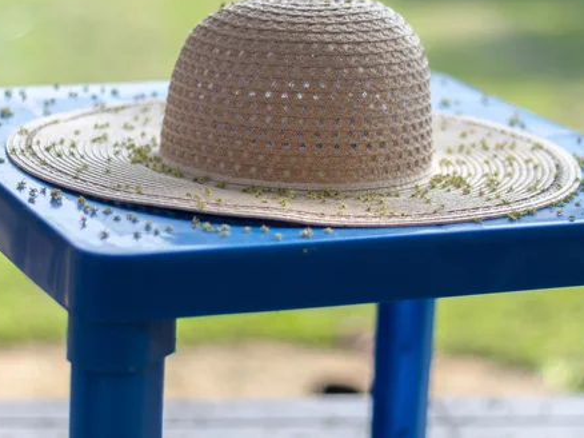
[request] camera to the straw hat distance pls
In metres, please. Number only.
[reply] 1.37
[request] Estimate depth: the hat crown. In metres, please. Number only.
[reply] 1.37
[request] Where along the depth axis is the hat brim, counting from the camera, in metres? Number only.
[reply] 1.37
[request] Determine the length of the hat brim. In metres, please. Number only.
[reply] 0.37
